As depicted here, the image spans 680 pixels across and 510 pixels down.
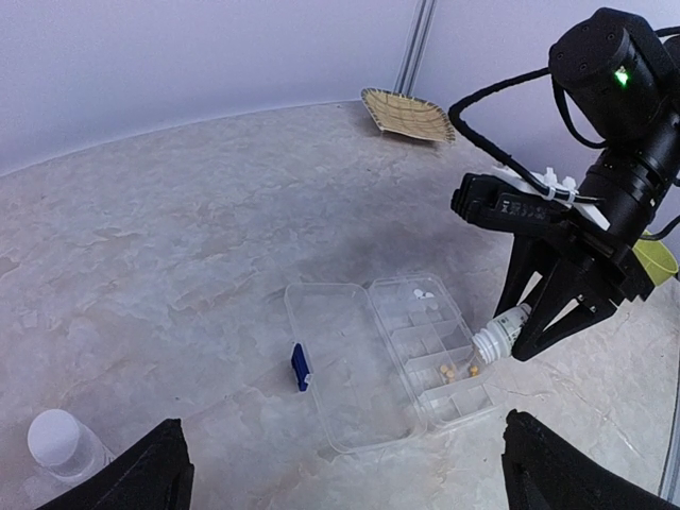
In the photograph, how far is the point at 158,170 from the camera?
39.2 centimetres

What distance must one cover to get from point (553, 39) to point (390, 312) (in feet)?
2.139

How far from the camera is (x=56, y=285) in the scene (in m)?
0.243

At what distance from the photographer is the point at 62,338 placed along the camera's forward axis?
0.695ft

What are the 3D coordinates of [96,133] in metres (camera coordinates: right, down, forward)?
(-0.350, -0.175, 0.438)

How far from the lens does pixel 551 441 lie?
7.1 centimetres

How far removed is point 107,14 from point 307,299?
0.443 meters

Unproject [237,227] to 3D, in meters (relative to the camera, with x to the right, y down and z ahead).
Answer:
(-0.097, -0.026, 0.342)

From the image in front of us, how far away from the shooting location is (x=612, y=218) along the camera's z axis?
0.188 meters

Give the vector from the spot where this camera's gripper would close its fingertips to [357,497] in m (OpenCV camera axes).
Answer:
(0.008, 0.086, 0.088)

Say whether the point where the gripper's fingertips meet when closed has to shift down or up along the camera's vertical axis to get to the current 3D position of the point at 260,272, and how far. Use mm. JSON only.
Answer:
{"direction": "up", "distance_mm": 37}

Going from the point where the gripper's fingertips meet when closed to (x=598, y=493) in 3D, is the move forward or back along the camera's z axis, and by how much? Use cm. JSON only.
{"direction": "back", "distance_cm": 4.4}

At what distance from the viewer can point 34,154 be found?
38.2 cm

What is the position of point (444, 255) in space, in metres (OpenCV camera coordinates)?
(0.106, 0.000, 0.375)

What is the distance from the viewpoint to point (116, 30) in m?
0.369

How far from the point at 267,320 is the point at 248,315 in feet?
0.049

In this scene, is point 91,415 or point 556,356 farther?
point 556,356

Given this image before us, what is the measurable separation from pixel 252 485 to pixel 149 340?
0.396ft

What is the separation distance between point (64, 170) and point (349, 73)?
567 millimetres

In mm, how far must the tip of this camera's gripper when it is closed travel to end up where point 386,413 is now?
147

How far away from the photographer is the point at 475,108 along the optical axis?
0.752 m

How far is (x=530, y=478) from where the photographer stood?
7.6cm

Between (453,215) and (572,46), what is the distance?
28.3 centimetres

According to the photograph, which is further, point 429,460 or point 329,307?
point 329,307

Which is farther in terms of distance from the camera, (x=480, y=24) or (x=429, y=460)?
(x=480, y=24)

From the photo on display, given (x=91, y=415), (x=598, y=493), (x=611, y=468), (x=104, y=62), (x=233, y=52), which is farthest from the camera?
(x=233, y=52)

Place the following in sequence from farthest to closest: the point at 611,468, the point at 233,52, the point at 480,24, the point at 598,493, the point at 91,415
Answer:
the point at 480,24, the point at 233,52, the point at 611,468, the point at 91,415, the point at 598,493
